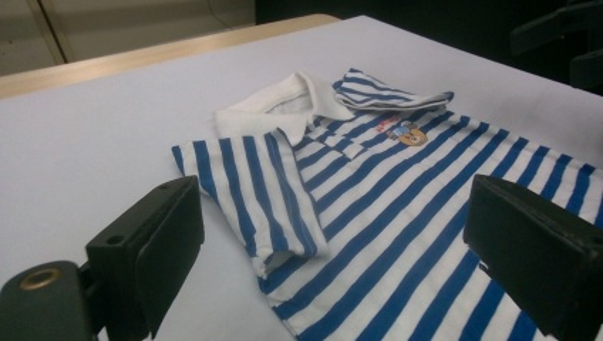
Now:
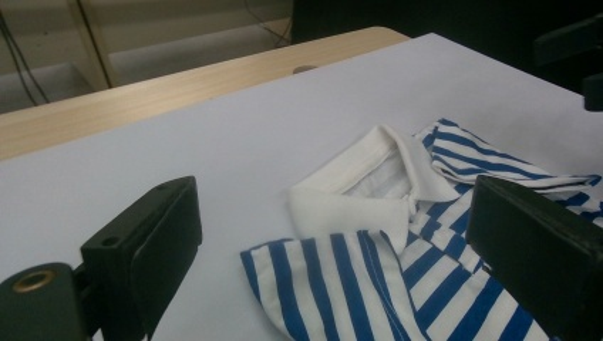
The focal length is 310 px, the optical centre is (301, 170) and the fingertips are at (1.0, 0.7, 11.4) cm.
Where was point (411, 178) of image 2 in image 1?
[313, 102]
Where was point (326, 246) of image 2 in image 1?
[239, 143]
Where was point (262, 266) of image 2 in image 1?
[187, 153]
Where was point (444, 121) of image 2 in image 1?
[352, 70]
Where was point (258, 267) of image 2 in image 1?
[184, 154]
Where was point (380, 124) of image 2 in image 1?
[296, 71]
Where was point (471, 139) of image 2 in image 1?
[371, 81]
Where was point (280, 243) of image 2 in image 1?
[202, 140]
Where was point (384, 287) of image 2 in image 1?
[280, 165]
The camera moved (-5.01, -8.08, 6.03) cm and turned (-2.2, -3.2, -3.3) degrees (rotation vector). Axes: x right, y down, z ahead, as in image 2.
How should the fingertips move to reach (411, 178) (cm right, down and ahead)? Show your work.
In image 1: (313, 102)
Lens distortion: small
Corrected for the turn = (313, 102) rotated by (2.2, 3.2, 3.3) degrees = (335, 90)
Parallax in y = 90 - 178 = -88 px
Pixels from centre = 90 - 170 = -80 px
Depth = (focal length · move down - pixels from centre · move ahead) / parallax = (310 · (-8.08) - (-80) · 6.03) / (-88) = (-2504.8 - (-482.4)) / (-88) = -2022.4 / (-88) = 23.0 cm
Right of the camera = (x - centre x) · depth / focal length = (411 - 301) · 23.0 / 310 = 8.2 cm
Down from the camera = (y - centre y) · depth / focal length = (178 - 170) · 23.0 / 310 = 0.6 cm
From the fingertips = (right, down, depth) - fingertips = (8.2, 0.6, 23.0) - (1.0, 0.7, 11.4) = (7.2, -0.1, 11.6) cm
Is that point where the fingertips would close? no
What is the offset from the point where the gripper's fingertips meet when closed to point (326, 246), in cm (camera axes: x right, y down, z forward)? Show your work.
In image 1: (239, 143)
Lens distortion: small
Corrected for the turn = (239, 143) rotated by (2.2, 3.2, 3.3) degrees = (259, 128)
Parallax in y = 128 - 246 = -118 px
Pixels from centre = 128 - 170 = -42 px
Depth = (focal length · move down - pixels from centre · move ahead) / parallax = (310 · (-8.08) - (-42) · 6.03) / (-118) = (-2504.8 - (-253.26)) / (-118) = -2251.54 / (-118) = 19.1 cm
Right of the camera = (x - centre x) · depth / focal length = (326 - 301) · 19.1 / 310 = 1.5 cm
Down from the camera = (y - centre y) · depth / focal length = (246 - 170) · 19.1 / 310 = 4.7 cm
From the fingertips = (right, down, depth) - fingertips = (1.5, 4.7, 19.1) - (1.0, 0.7, 11.4) = (0.5, 4.0, 7.7) cm
Is that point where the fingertips would close? no
